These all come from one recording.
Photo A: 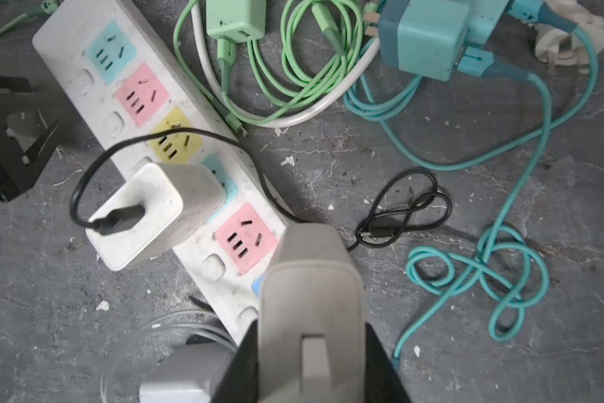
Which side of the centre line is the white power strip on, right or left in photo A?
Left.
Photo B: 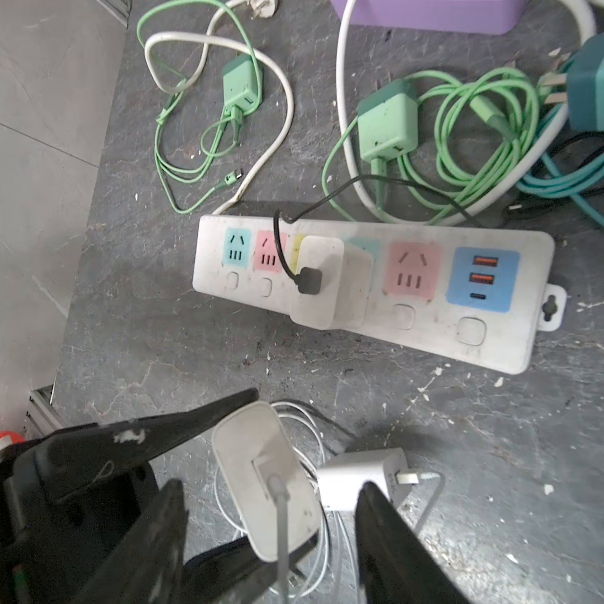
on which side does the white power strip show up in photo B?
Right.
